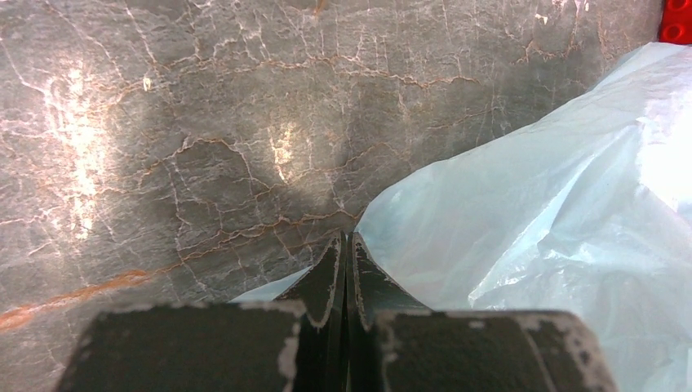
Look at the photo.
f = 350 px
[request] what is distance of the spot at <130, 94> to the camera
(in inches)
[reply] 4.1 in.
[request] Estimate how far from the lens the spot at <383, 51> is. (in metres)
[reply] 0.136 m.
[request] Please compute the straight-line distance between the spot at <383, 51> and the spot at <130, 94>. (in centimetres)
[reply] 8.8 cm.
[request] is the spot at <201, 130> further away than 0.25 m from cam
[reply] No.
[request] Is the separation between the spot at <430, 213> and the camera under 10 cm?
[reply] No.
